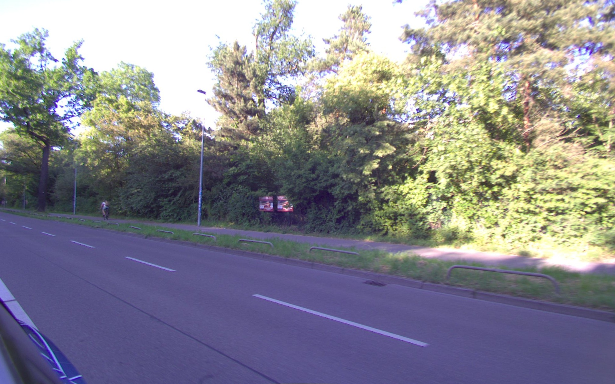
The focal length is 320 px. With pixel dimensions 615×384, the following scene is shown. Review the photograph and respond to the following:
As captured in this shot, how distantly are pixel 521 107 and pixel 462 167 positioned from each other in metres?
3.13

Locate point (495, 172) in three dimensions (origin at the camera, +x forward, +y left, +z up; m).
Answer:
(10.40, -6.28, 0.59)

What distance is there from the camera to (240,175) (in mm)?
23274

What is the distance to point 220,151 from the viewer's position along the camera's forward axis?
2329 cm

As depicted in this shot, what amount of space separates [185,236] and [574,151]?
50.7ft

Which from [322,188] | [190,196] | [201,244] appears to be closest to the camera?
[201,244]

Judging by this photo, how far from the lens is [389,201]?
1349 centimetres

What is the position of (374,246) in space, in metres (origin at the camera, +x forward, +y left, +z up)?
(11.45, -2.56, -1.95)

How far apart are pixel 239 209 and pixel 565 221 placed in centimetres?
1569

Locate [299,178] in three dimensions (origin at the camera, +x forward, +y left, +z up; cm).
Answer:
(1546, 16, 57)

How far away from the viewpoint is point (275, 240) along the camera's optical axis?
12.3 m

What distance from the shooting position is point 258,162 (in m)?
20.5

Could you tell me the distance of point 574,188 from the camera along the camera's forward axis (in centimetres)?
960

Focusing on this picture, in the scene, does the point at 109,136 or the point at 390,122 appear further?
the point at 109,136

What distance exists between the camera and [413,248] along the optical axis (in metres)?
10.9

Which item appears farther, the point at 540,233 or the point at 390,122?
the point at 390,122

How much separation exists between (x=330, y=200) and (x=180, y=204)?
12.0 m

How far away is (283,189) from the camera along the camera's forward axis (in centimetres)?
1864

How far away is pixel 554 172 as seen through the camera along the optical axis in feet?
31.0

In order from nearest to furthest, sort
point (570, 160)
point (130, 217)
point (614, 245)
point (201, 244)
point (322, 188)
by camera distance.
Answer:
point (614, 245), point (570, 160), point (201, 244), point (322, 188), point (130, 217)

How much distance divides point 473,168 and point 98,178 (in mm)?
34997

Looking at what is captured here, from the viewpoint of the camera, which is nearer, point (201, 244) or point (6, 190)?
point (201, 244)

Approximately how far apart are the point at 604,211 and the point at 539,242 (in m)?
2.39
